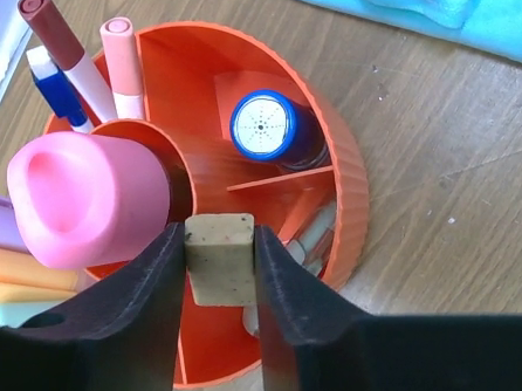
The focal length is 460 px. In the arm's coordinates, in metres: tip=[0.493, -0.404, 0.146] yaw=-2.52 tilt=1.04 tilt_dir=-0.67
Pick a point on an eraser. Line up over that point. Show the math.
Eraser: at (219, 241)
Where the gripper would land: (219, 235)
Gap right in the image ≈ 0.005 m
Gap up in the image ≈ -0.002 m
Image right, in the arm's axes = (cos(yaw), sin(yaw)) = (cos(-2.52), sin(-2.52)) = (-0.813, -0.582)
Image up, in the arm's axes = (-sin(yaw), cos(yaw)) = (0.582, -0.813)
Move = gap right × image right + gap up × image up = 0.005 × (-0.813, -0.582) + (-0.002) × (0.582, -0.813) = (-0.005, -0.001) m
New position = tip + move = (0.493, -0.404) + (-0.005, -0.001) = (0.488, -0.405) m
Distance to move = √((-0.005)² + (-0.001)²) = 0.005 m
Lined up to begin with (within 0.02 m)? 0.005 < 0.02, so yes
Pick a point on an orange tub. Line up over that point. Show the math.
Orange tub: at (201, 66)
Where the gripper would land: (219, 235)
Gap right in the image ≈ -0.043 m
Gap up in the image ≈ 0.082 m
Image right, in the arm's axes = (cos(yaw), sin(yaw)) = (cos(-2.52), sin(-2.52)) = (-0.813, -0.582)
Image up, in the arm's axes = (-sin(yaw), cos(yaw)) = (0.582, -0.813)
Move = gap right × image right + gap up × image up = -0.043 × (-0.813, -0.582) + 0.082 × (0.582, -0.813) = (0.083, -0.042) m
New position = tip + move = (0.493, -0.404) + (0.083, -0.042) = (0.576, -0.446) m
Distance to move = √(0.083² + (-0.042)²) = 0.093 m
Lined up to begin with (within 0.02 m)? 0.093 ≥ 0.02, so no
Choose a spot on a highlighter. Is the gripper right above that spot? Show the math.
Highlighter: at (117, 34)
Where the gripper would land: (219, 235)
Gap right in the image ≈ -0.038 m
Gap up in the image ≈ 0.072 m
Image right, in the arm's axes = (cos(yaw), sin(yaw)) = (cos(-2.52), sin(-2.52)) = (-0.813, -0.582)
Image up, in the arm's axes = (-sin(yaw), cos(yaw)) = (0.582, -0.813)
Move = gap right × image right + gap up × image up = -0.038 × (-0.813, -0.582) + 0.072 × (0.582, -0.813) = (0.073, -0.036) m
New position = tip + move = (0.493, -0.404) + (0.073, -0.036) = (0.566, -0.440) m
Distance to move = √(0.073² + (-0.036)²) = 0.081 m
Lined up (within 0.02 m)? 0.081 ≥ 0.02, so no
